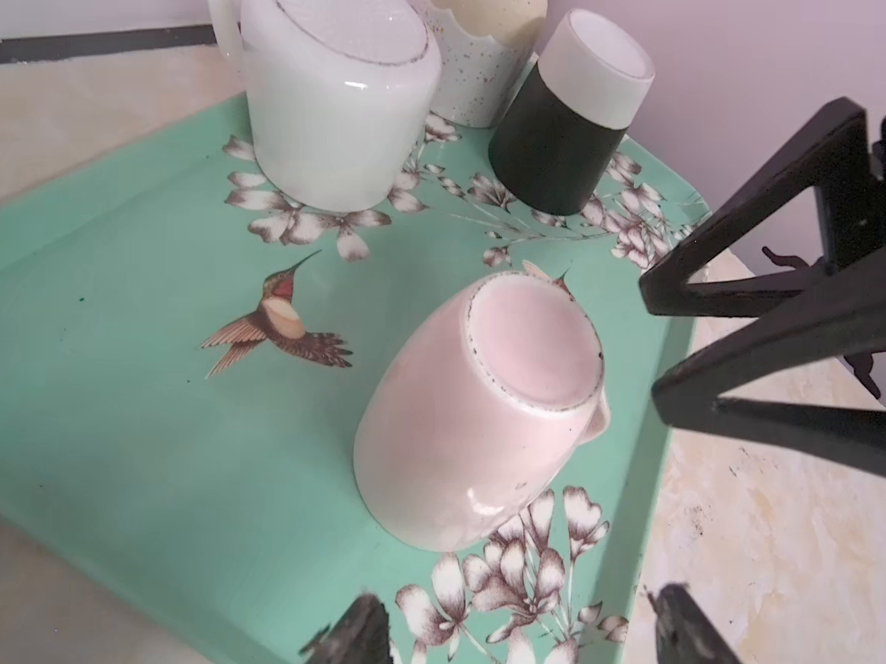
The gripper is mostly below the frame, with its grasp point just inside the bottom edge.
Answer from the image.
Operator: If I wanted my jaws lined up with the green tray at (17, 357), how far would I slide sideways? No need to be exact.
Robot: 19 centimetres left
Operator: Distance the end effector must still advance to come level with the pink mug? No need to be exact.
Robot: 7 centimetres
Operator: If the gripper moves 5 centimetres in the direction it points, is it still short of the green tray, or not? (yes/no)
Robot: yes
